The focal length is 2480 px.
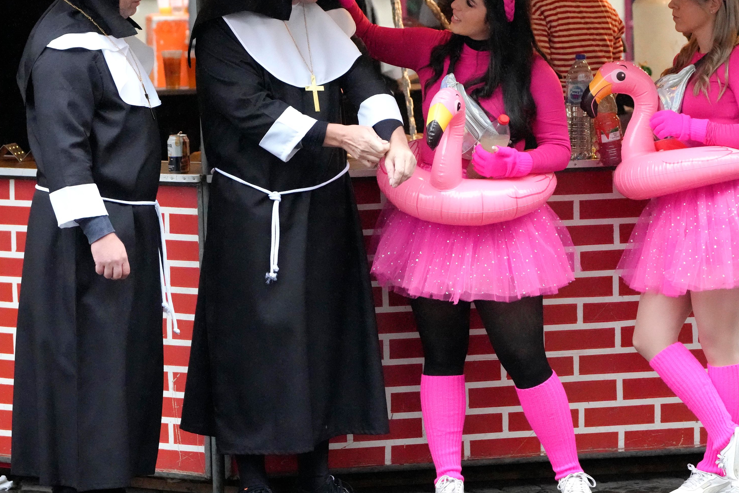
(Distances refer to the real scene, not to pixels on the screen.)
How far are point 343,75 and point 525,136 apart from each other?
2.01 feet

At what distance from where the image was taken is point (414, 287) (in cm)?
768

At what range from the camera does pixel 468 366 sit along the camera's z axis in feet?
28.6

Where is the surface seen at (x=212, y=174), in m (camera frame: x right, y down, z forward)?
(-0.50, -0.23, 7.92)

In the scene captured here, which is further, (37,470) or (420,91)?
(420,91)

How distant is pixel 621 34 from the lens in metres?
11.5

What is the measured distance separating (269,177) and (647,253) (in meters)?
1.30

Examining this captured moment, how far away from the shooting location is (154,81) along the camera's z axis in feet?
61.0

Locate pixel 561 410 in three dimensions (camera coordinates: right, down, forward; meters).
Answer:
(0.62, 0.53, 7.99)

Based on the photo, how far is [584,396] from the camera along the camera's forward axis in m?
8.82

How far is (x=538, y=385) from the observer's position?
7.95 m

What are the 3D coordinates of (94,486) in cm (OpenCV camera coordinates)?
(-81, 71, 730)

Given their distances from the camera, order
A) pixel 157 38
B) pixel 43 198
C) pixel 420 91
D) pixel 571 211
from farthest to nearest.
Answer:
1. pixel 157 38
2. pixel 420 91
3. pixel 571 211
4. pixel 43 198

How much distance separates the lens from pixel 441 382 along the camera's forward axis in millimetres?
8024

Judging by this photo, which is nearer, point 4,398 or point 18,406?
point 18,406

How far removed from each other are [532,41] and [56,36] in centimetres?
156

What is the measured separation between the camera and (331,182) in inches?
307

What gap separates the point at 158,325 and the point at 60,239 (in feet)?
1.81

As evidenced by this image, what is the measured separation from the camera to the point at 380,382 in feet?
26.1

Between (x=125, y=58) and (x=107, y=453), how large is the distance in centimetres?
117

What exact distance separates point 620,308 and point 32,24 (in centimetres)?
345

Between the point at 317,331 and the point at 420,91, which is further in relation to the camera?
the point at 420,91

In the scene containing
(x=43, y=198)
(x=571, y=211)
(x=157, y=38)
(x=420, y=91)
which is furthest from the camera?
(x=157, y=38)
